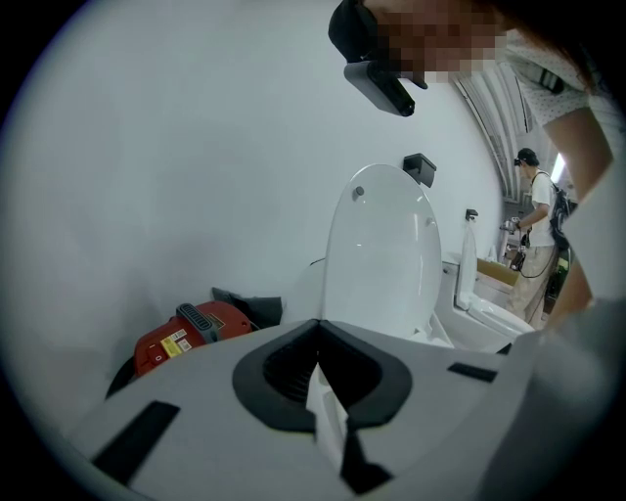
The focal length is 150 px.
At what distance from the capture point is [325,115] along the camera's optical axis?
475 millimetres

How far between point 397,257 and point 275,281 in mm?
438

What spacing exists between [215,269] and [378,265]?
51.8cm

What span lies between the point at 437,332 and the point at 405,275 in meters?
0.224

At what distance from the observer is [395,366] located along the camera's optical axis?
0.050 meters

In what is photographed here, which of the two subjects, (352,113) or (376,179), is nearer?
(376,179)

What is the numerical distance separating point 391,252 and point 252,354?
275mm

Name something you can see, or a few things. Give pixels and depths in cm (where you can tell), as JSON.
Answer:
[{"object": "raised lid", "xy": [382, 255], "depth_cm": 25.4}, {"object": "person", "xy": [539, 235]}]

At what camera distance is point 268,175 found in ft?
1.538

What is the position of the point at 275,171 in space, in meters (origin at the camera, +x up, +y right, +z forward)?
(0.270, -0.138, 0.473)

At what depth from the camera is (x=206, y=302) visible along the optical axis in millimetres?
333

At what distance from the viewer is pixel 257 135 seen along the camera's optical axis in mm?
421

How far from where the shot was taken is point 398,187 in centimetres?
27.1

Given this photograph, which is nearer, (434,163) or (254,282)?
(254,282)

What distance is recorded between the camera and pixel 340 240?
0.202m

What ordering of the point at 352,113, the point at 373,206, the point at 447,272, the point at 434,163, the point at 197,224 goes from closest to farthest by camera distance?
the point at 373,206 → the point at 197,224 → the point at 352,113 → the point at 447,272 → the point at 434,163

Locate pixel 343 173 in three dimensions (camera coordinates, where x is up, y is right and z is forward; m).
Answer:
(0.306, 0.117, 0.556)

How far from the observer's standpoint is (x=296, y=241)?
21.74 inches
